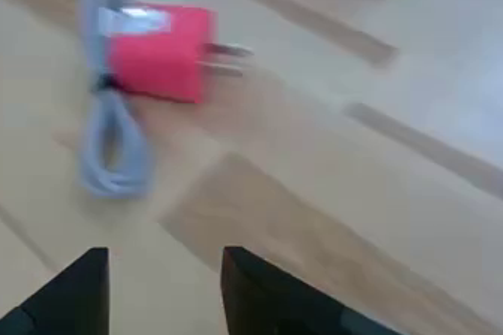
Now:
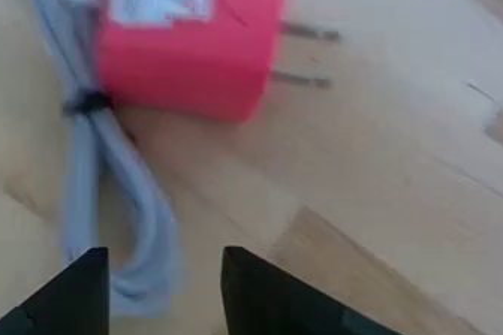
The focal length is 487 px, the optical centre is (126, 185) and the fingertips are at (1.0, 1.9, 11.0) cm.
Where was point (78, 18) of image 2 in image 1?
[102, 42]
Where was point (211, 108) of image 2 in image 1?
[174, 90]
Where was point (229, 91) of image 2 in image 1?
[180, 76]
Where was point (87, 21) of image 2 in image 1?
[107, 42]
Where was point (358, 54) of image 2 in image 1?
[264, 68]
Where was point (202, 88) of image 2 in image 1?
[166, 71]
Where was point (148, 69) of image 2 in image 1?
[136, 59]
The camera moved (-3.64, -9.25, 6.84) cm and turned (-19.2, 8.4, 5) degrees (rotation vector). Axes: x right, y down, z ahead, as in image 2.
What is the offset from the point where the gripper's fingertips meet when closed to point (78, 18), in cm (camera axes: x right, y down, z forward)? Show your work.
Match in image 1: (102, 42)
Lens distortion: small
With the camera's turn undone = (102, 42) rotated by (19.2, -8.4, -5) degrees = (-6, -162)
Parallax in y = -162 − 18 = -180 px
Pixels from centre = -162 − 185 = -347 px
Depth = (focal length × move down − pixels from centre × move ahead) ÷ parallax = (487 × (-9.25) − (-347) × 6.84) ÷ (-180) = (-4504.75 − (-2373.48)) ÷ (-180) = -2131.27 ÷ (-180) = 11.8 cm
Right of the camera = (x − centre x) × depth ÷ focal length = (78 − 126) × 11.8 ÷ 487 = -1.2 cm
Down from the camera = (y − centre y) × depth ÷ focal length = (18 − 185) × 11.8 ÷ 487 = -4.0 cm
From the fingertips = (right, down, depth) − fingertips = (-1.2, -4.0, 11.8) − (1.0, 1.9, 11.0) = (-2.2, -5.9, 0.8) cm
Would the fingertips close on that exact spot? no
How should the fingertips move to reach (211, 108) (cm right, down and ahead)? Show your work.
Match in image 1: (174, 90)
Lens distortion: small
With the camera's turn undone = (174, 90) rotated by (19.2, -8.4, -5) degrees = (86, -100)
Parallax in y = -100 − 108 = -208 px
Pixels from centre = -100 − 185 = -285 px
Depth = (focal length × move down − pixels from centre × move ahead) ÷ parallax = (487 × (-9.25) − (-285) × 6.84) ÷ (-208) = (-4504.75 − (-1949.4)) ÷ (-208) = -2555.35 ÷ (-208) = 12.3 cm
Right of the camera = (x − centre x) × depth ÷ focal length = (211 − 126) × 12.3 ÷ 487 = 2.1 cm
Down from the camera = (y − centre y) × depth ÷ focal length = (108 − 185) × 12.3 ÷ 487 = -1.9 cm
From the fingertips = (right, down, depth) − fingertips = (2.1, -1.9, 12.3) − (1.0, 1.9, 11.0) = (1.1, -3.8, 1.3) cm
Would the fingertips close on that exact spot? no
